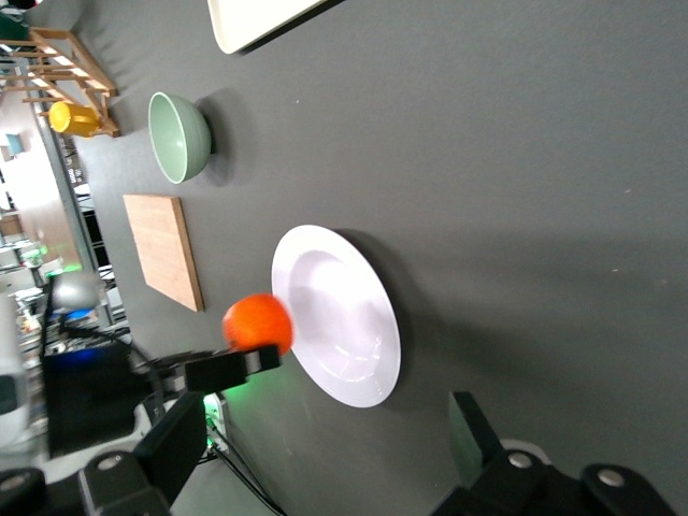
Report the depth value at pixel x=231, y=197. 0.64 m
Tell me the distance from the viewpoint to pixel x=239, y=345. 0.42 m
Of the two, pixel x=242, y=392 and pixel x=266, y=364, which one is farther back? pixel x=242, y=392
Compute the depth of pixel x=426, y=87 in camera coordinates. 0.34 m
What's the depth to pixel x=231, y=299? 0.74 m
